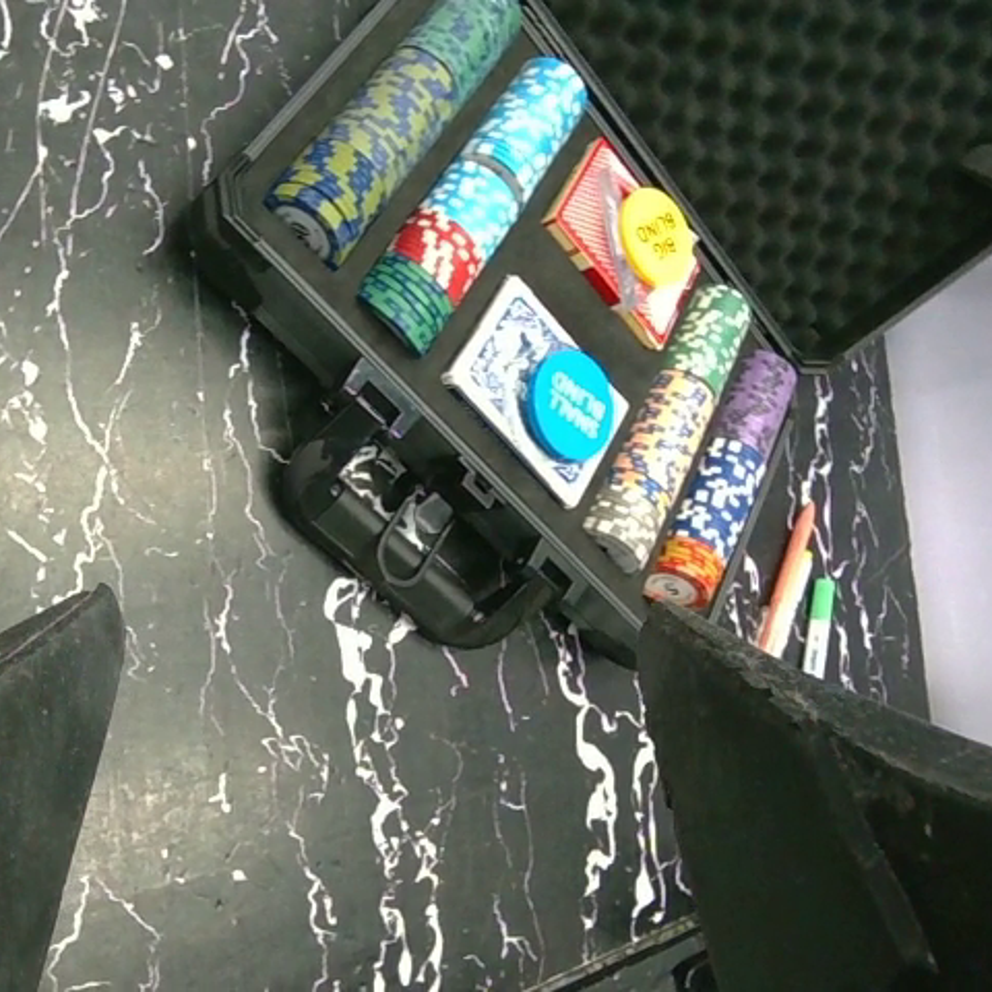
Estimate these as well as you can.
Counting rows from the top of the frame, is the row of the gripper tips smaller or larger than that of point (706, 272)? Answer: Larger.
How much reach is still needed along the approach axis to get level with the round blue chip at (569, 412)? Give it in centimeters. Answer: 20.2 cm.
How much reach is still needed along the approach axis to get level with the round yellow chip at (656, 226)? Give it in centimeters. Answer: 30.8 cm.
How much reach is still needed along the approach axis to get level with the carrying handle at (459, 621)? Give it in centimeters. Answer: 14.4 cm.
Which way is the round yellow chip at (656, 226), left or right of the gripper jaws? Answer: Right.
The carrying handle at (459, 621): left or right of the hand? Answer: Right.
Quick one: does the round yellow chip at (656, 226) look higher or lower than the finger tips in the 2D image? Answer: Higher.
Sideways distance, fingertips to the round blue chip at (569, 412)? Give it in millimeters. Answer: 83 mm to the right.
